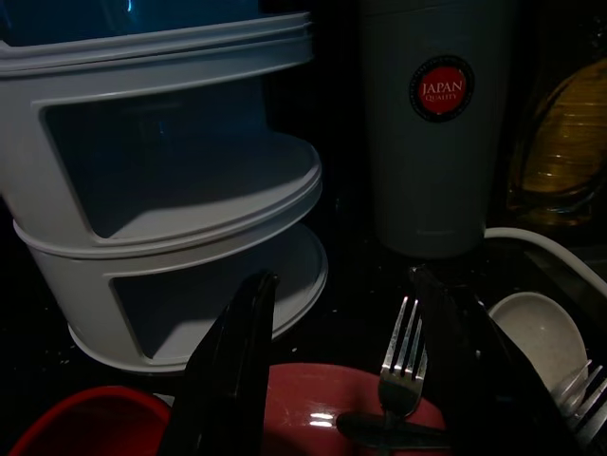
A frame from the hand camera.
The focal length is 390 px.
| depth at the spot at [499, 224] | 41.1 centimeters. |
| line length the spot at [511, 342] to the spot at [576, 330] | 19.5 centimeters. |
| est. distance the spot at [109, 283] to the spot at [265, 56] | 16.1 centimeters. |
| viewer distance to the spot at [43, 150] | 19.6 centimeters. |
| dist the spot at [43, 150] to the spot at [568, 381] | 30.7 centimeters. |
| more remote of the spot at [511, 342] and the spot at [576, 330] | The spot at [576, 330]. |
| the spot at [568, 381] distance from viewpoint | 21.3 centimeters. |
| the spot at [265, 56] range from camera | 20.8 centimeters. |
